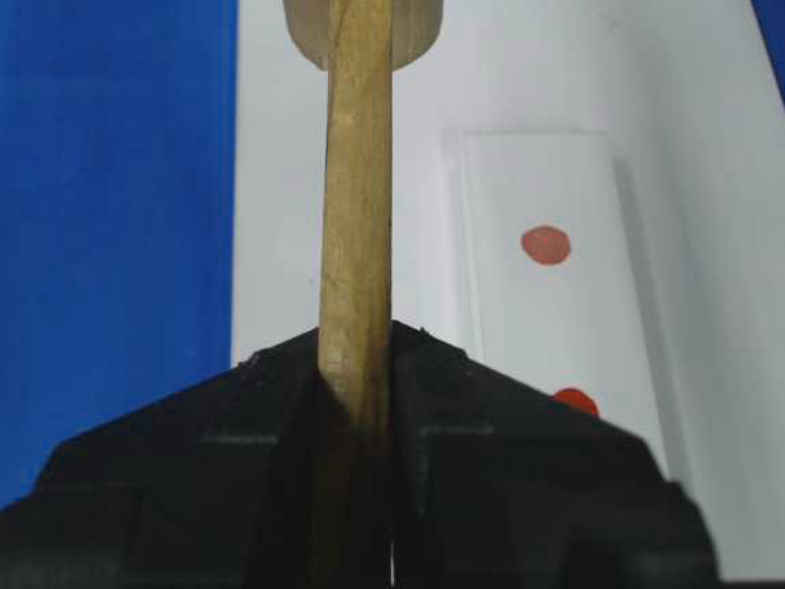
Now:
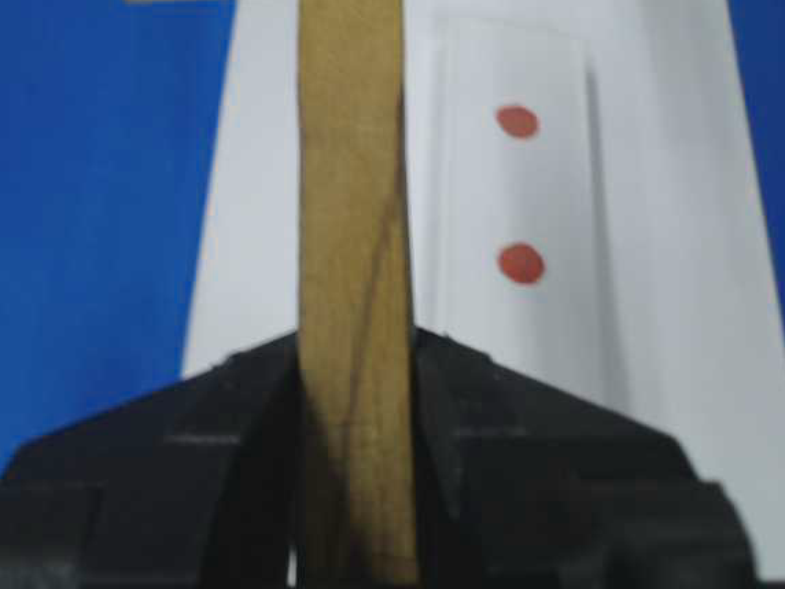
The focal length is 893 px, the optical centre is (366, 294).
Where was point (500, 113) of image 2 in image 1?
[526, 239]
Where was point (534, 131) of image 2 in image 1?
[567, 252]
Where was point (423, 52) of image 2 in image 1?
[436, 176]
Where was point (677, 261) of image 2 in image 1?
[750, 362]
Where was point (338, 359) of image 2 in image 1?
moved
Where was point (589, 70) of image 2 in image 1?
[617, 160]
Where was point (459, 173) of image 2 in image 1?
[490, 316]
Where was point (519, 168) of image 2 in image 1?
[555, 297]
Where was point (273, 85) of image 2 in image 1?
[285, 246]
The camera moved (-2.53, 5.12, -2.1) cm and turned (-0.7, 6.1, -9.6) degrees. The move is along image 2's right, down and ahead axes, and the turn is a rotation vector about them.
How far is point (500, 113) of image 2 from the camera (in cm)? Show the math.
In image 1: (526, 239)
Lens distortion: small
With the camera's turn undone = (526, 239) rotated by (0.7, -6.1, 9.6) degrees = (438, 248)
Parallax in y = 248 - 113 = 135 px
Pixels from centre = 248 - 294 = -46 px
Depth = (focal length * move down - pixels from centre * move ahead) / parallax = (893 * 5.12 - (-46) * (-2.1)) / 135 = (4572.16 - 96.6) / 135 = 4475.56 / 135 = 33.2 cm
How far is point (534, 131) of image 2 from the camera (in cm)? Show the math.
In image 1: (567, 252)
Lens distortion: small
With the camera's turn undone = (567, 252) rotated by (0.7, -6.1, 9.6) degrees = (475, 268)
Parallax in y = 268 - 131 = 137 px
Pixels from centre = 268 - 294 = -26 px
Depth = (focal length * move down - pixels from centre * move ahead) / parallax = (893 * 5.12 - (-26) * (-2.1)) / 137 = (4572.16 - 54.6) / 137 = 4517.56 / 137 = 33.0 cm
